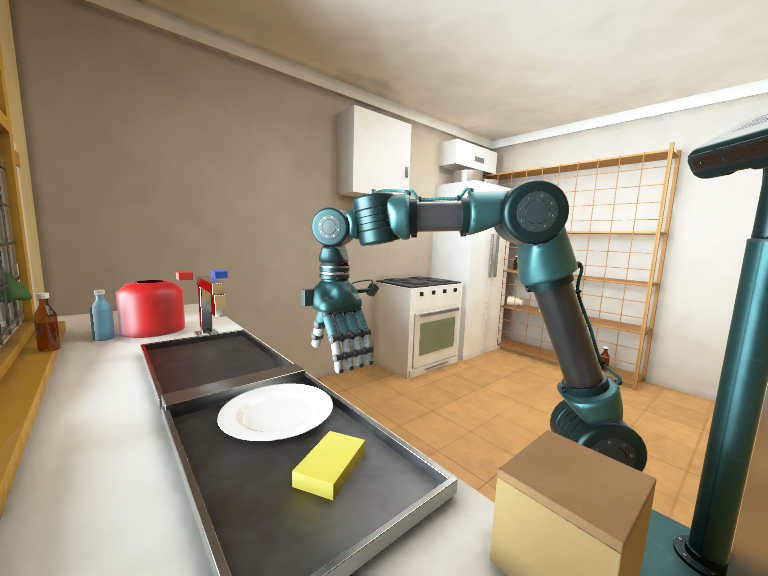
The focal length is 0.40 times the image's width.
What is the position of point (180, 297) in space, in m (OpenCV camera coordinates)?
(-0.902, 0.042, 1.455)

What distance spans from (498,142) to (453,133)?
83.5 cm

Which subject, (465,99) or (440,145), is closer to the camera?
(465,99)

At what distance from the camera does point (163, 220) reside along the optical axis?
2.21m

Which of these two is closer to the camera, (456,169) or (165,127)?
(165,127)

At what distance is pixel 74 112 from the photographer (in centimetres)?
186.9

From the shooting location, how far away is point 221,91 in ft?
7.63

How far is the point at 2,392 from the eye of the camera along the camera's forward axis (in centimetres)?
79.6

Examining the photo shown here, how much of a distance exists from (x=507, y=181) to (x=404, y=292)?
92.48 inches

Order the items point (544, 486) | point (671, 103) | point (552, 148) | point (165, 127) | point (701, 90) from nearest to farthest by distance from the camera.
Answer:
point (544, 486), point (165, 127), point (701, 90), point (671, 103), point (552, 148)

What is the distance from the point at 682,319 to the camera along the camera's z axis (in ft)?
10.19

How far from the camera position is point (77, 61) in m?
1.85

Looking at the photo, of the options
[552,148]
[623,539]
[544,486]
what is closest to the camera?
[623,539]

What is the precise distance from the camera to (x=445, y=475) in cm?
57.2

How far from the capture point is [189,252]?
2331mm

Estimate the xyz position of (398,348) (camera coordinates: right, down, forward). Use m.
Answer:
(0.145, 0.604, 3.278)

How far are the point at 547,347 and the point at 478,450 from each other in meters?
2.41

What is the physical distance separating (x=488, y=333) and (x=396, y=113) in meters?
2.69

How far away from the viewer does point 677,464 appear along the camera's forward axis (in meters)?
2.08

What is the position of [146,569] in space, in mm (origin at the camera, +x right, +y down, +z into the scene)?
(-311, 369, 430)

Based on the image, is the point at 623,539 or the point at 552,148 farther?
the point at 552,148

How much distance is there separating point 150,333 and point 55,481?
2.917 feet

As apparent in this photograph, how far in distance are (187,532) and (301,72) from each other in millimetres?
3009
